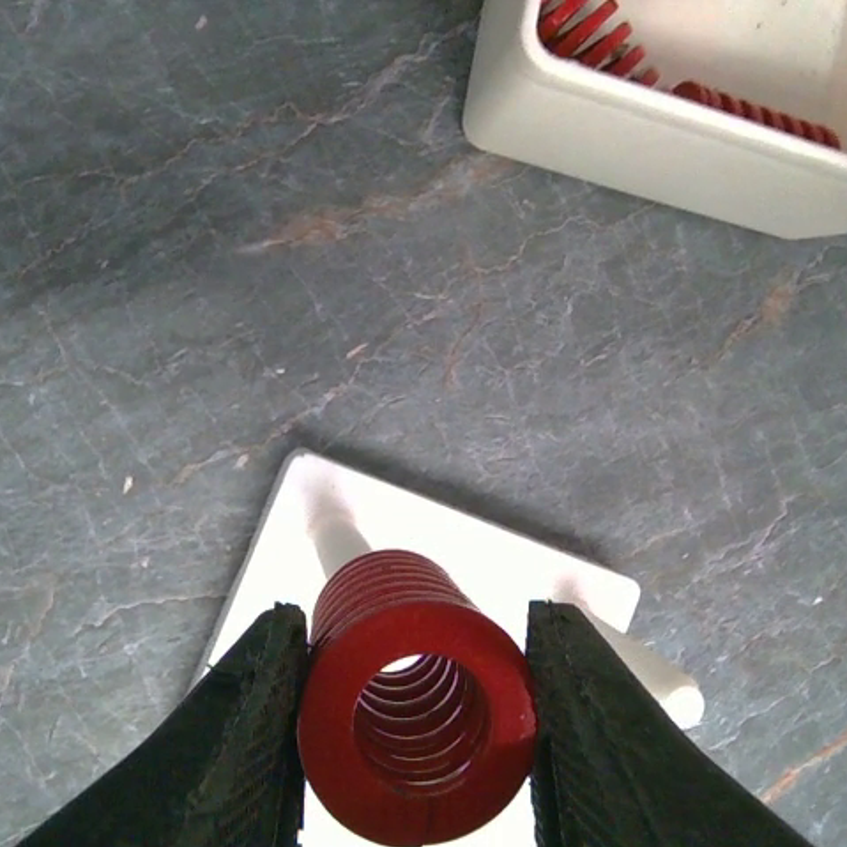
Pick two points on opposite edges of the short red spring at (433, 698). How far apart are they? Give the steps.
Real span: about 2.8 cm
Endpoints: (303, 698), (531, 698)
Span in the image = 531 - 303 = 228 px
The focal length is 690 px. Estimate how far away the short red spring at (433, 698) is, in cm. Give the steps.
Distance = focal length * real span / span in the image = 690 * 2.8 / 228 = 8.5 cm
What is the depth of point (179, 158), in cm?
20.1
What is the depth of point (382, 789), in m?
0.083
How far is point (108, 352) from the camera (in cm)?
19.9
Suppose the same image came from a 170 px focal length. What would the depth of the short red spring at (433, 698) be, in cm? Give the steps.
Distance = focal length * real span / span in the image = 170 * 2.8 / 228 = 2.1 cm
